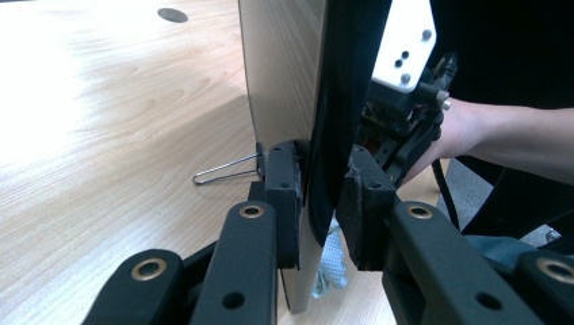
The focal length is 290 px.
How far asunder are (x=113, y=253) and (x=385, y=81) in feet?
0.764

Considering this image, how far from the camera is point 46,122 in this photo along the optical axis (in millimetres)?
281

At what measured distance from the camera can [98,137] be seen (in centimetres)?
28.8

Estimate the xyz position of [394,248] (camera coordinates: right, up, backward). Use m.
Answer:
(0.028, -0.022, -0.075)

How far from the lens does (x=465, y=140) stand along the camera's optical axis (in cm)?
26.3

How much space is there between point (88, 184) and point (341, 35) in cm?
27.0

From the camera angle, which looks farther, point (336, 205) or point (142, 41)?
point (142, 41)

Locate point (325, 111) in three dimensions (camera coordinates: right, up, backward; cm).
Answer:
(1.0, 1.3, -7.3)

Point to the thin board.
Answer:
[284, 81]

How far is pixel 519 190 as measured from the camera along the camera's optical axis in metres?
0.413

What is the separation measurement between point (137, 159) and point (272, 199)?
25.1cm

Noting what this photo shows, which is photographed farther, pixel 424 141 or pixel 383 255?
pixel 424 141

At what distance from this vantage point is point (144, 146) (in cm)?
29.9

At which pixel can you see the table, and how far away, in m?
(102, 136), 0.292 m

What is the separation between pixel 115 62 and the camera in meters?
0.371

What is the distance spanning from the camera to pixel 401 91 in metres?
0.182

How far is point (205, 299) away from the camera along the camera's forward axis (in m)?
0.050

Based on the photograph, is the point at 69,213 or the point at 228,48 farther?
the point at 228,48

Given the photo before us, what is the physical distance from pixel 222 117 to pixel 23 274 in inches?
9.38
